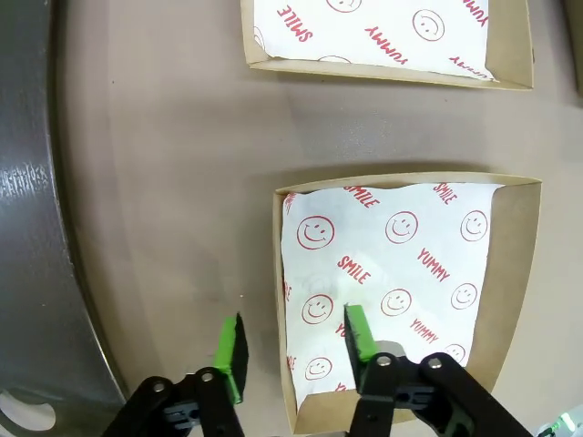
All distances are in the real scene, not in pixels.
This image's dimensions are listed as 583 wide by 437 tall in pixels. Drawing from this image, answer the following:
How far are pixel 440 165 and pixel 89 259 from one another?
0.649ft

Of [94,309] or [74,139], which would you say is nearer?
[74,139]

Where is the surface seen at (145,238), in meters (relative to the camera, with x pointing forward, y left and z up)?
(0.161, 0.076, -0.008)

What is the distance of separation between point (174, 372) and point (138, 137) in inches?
5.59

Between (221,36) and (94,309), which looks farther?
(94,309)

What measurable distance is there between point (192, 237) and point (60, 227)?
0.264ft

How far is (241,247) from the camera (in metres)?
0.17

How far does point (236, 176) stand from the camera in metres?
0.15

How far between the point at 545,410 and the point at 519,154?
0.930ft

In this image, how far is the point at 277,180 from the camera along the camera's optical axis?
0.16m

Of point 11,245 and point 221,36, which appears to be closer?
point 221,36

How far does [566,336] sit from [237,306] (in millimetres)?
272

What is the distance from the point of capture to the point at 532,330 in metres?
0.19

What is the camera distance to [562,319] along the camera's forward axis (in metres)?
0.19

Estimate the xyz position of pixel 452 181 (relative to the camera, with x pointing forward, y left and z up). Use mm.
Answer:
(149, -79, 20)

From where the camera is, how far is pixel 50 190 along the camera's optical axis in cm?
14.9

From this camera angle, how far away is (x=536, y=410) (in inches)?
8.95

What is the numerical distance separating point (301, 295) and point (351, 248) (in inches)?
1.43

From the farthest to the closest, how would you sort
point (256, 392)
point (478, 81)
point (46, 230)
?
point (256, 392) → point (46, 230) → point (478, 81)

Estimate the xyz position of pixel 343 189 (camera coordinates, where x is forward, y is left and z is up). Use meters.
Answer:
(0.157, -0.025, 0.016)

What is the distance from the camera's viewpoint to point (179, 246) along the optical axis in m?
0.16

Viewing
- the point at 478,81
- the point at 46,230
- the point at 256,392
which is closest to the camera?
the point at 478,81

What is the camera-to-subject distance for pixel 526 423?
0.23 m
